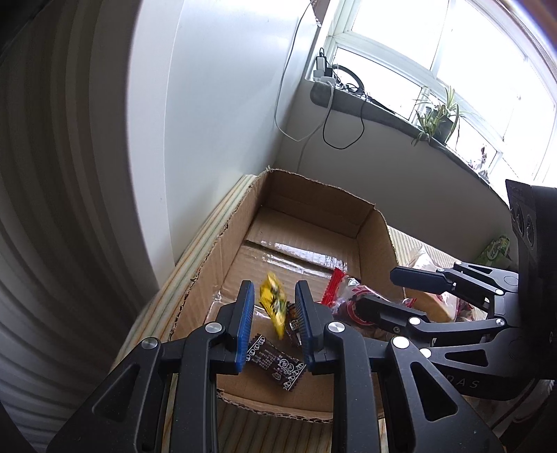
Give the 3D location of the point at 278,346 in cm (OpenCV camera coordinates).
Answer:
(0.4, 9.8, 16.6)

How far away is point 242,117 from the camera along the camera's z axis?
0.861 feet

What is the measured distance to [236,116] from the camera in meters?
0.243

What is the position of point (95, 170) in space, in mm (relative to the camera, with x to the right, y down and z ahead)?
(-119, -41, 101)

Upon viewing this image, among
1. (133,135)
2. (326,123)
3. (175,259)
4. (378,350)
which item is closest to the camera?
(378,350)

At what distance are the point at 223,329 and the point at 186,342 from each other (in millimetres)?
16

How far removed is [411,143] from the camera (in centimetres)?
57.3

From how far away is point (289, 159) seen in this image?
719 mm

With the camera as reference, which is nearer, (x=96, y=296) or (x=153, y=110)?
(x=153, y=110)

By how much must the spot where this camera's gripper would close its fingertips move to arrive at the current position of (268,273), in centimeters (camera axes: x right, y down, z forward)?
(-0.7, 0.9, 9.6)

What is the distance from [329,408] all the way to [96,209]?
251mm

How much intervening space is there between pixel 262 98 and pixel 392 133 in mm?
505

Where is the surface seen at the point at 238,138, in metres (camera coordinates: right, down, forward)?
(-0.052, -0.134, 0.285)

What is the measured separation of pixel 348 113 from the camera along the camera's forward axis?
1.921 ft

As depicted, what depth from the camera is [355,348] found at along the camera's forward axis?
0.066m

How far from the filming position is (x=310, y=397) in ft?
0.448

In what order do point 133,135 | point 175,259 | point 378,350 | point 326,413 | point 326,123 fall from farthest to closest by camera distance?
point 326,123
point 175,259
point 326,413
point 133,135
point 378,350

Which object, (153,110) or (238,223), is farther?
(238,223)

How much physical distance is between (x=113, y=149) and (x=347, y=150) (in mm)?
697

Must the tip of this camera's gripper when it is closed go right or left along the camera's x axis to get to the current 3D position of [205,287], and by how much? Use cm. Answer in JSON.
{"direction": "left", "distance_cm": 5.2}

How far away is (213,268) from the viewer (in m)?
0.165

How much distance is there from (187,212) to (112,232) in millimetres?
86

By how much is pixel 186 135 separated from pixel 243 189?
19.8cm

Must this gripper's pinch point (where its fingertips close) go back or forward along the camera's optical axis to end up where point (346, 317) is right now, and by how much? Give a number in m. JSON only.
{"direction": "forward", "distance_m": 0.027}

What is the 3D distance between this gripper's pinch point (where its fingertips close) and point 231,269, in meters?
0.098

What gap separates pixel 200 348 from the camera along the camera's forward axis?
0.067m
